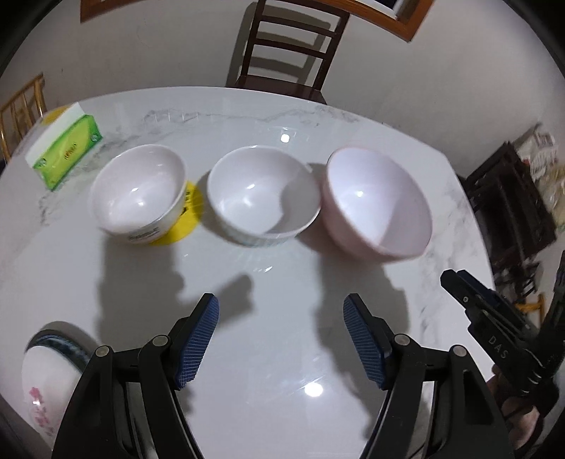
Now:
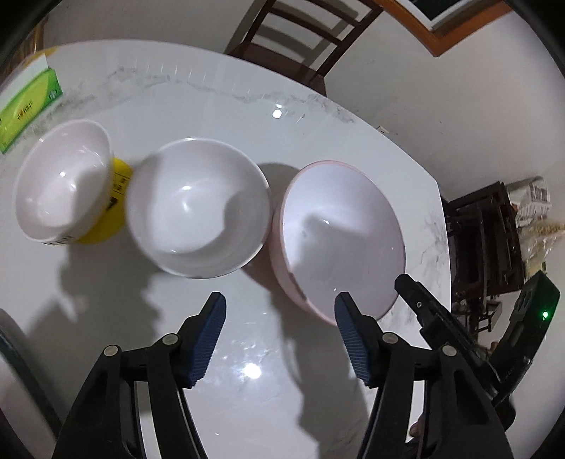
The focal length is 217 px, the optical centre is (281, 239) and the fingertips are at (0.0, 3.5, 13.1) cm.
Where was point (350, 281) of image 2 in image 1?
[392, 243]
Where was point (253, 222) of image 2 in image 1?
[307, 202]
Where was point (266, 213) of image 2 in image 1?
[315, 189]
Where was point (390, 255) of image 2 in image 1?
[419, 219]
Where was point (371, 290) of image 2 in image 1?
[409, 247]
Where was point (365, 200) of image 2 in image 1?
[388, 175]
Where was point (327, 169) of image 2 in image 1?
[352, 152]
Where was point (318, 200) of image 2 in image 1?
[352, 181]
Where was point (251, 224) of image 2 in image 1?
[306, 204]
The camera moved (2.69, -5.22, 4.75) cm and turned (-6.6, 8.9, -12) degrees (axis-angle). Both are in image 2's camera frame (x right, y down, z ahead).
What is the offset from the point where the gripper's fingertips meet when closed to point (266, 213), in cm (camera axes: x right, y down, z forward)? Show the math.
In image 1: (315, 189)
Lens distortion: small
Corrected for the turn = (315, 189) rotated by (6.6, -8.9, 12) degrees = (294, 168)
Shift in y = 168 - 213 = -45 px
Pixels from centre = 168 - 239 = -71 px
Depth = (focal length × move down - pixels from centre × move ahead) / shift = (217 × (-5.22) - (-71) × 4.75) / (-45) = (-1132.74 - (-337.25)) / (-45) = -795.49 / (-45) = 17.7 cm
Right of the camera = (x - centre x) × depth / focal length = (266 - 281) × 17.7 / 217 = -1.2 cm
Down from the camera = (y - centre y) × depth / focal length = (213 - 239) × 17.7 / 217 = -2.1 cm
Offset = (right, down, depth) - fingertips = (-1.2, -2.1, 17.7) - (0.0, 3.5, 13.1) = (-1.2, -5.6, 4.6) cm
Would the fingertips close on that exact spot? no
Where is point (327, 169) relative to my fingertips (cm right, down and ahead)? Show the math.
In image 1: (352, 152)
Lens distortion: too large to triangulate
Depth ≈ 19.0 cm
Right of the camera ≈ 4.2 cm
Down from the camera ≈ -6.5 cm
Offset = (right, down, depth) - fingertips = (4.2, -6.5, 19.0) - (0.0, 3.5, 13.1) = (4.2, -10.0, 5.9) cm
Would the fingertips close on that exact spot? no
